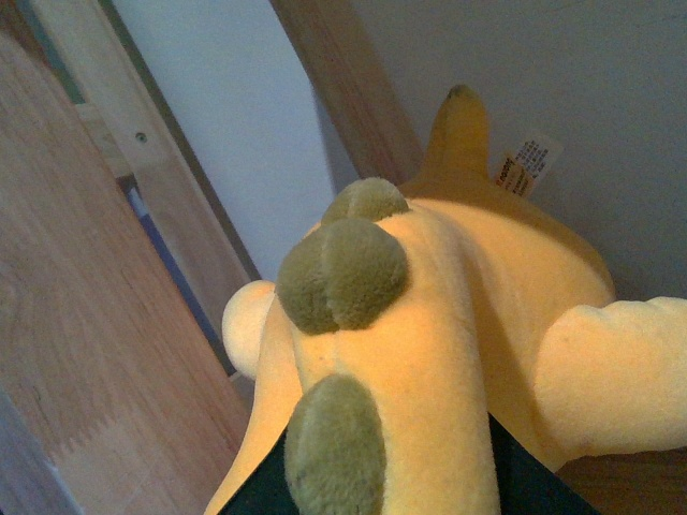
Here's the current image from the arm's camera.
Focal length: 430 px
the spot at pixel column 132, row 402 depth estimate ... 15.9 cm
the spot at pixel column 436, row 416 depth value ... 6.3 cm
the spot at pixel column 288, row 164 camera range ... 45.9 cm
which farther the spot at pixel column 165, row 468 or the spot at pixel column 200, row 145 ... the spot at pixel column 200, row 145
viewer distance to the spot at pixel column 396, row 107 ... 32.4 cm
